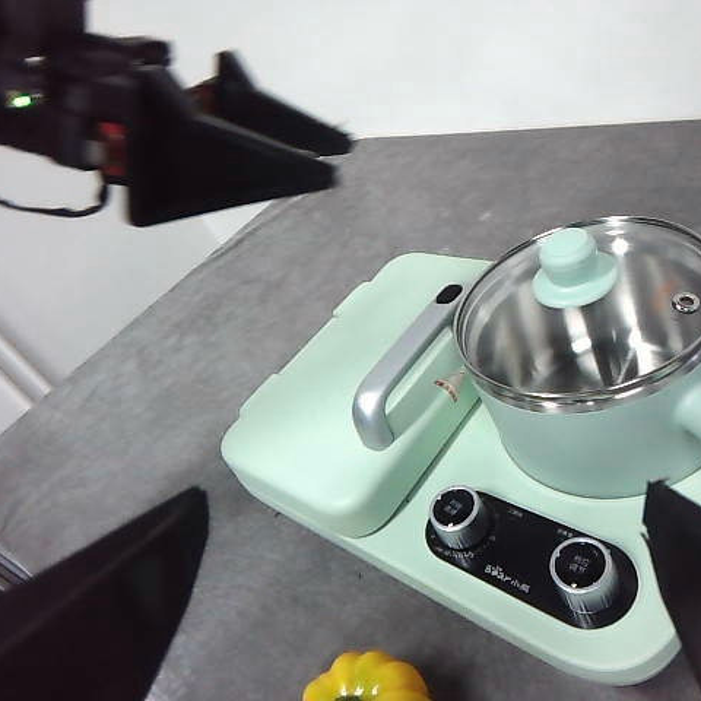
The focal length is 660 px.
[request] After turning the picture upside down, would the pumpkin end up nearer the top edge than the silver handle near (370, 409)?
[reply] yes
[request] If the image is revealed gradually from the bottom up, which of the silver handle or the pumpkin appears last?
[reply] the silver handle
